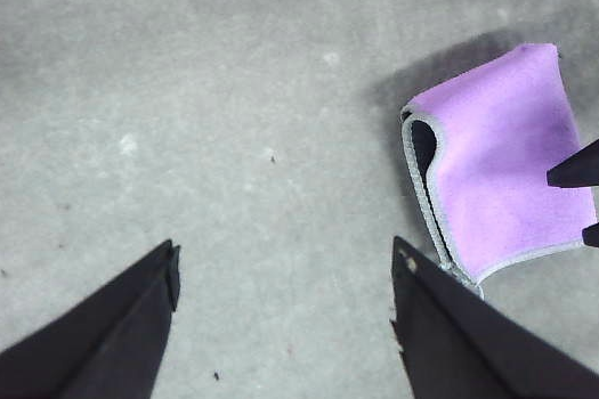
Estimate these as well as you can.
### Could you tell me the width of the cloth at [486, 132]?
114 millimeters

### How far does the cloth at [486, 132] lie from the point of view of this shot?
330 millimeters

